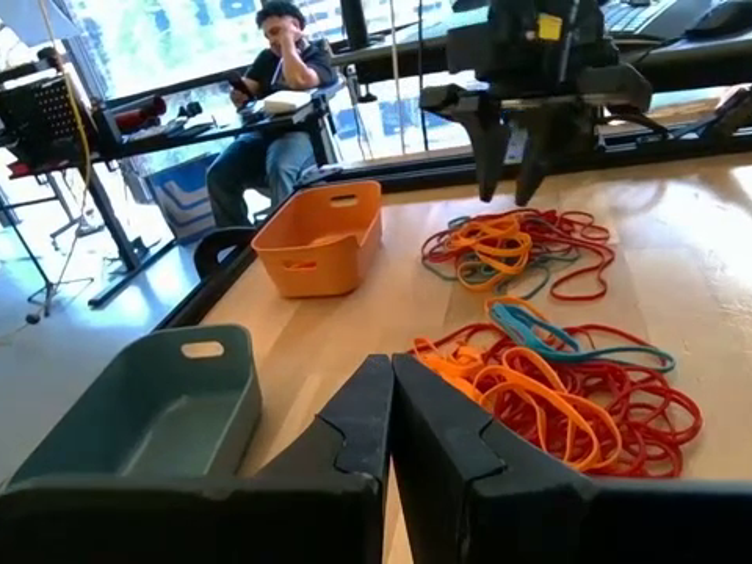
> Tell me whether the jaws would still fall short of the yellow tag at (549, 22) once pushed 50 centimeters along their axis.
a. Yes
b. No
b. No
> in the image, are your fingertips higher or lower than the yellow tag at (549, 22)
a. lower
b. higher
a. lower
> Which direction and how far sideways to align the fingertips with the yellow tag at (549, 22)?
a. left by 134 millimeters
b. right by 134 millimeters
b. right by 134 millimeters
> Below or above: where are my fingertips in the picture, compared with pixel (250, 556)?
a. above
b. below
a. above
